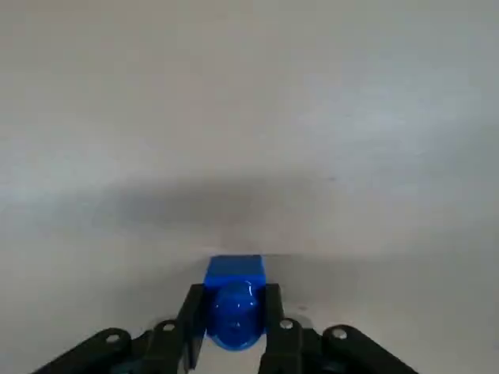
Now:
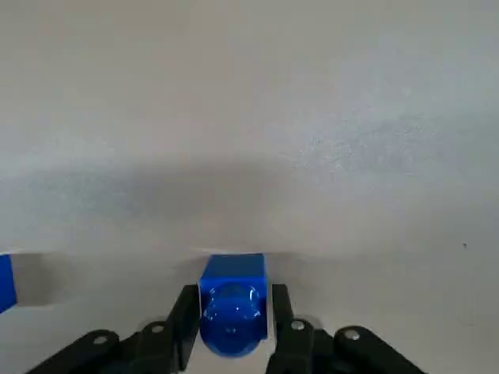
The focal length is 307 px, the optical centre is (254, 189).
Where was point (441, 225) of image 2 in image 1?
[316, 157]
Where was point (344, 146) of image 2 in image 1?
[219, 85]
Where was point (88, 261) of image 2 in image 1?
[0, 201]
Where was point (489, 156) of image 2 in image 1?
[358, 88]
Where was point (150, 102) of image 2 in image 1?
[46, 54]
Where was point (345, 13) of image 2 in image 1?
out of view
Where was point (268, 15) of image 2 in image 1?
out of view
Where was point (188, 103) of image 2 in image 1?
[79, 54]
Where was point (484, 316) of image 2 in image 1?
[364, 246]
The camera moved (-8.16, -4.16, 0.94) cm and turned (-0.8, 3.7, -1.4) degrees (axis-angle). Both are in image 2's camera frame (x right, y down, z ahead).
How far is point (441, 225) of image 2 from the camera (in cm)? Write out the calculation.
Match in image 1: (316, 157)
Lens distortion: small
Without the rotation = (316, 157) rotated by (0.8, -3.7, 1.4) degrees = (296, 154)
Shift in x = 296 − 441 = -145 px
Pixels from centre = 296 − 254 = 42 px
Depth = (focal length × move right − pixels from centre × move ahead) / shift = (307 × (-8.16) − 42 × 0.94) / (-145) = (-2505.12 − 39.48) / (-145) = -2544.6 / (-145) = 17.5 cm
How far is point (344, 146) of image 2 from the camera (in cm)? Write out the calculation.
Match in image 1: (219, 85)
Lens distortion: small
Without the rotation = (219, 85) rotated by (0.8, -3.7, 1.4) degrees = (201, 78)
Shift in x = 201 − 344 = -143 px
Pixels from centre = 201 − 254 = -53 px
Depth = (focal length × move right − pixels from centre × move ahead) / shift = (307 × (-8.16) − (-53) × 0.94) / (-143) = (-2505.12 − (-49.82)) / (-143) = -2455.3 / (-143) = 17.2 cm
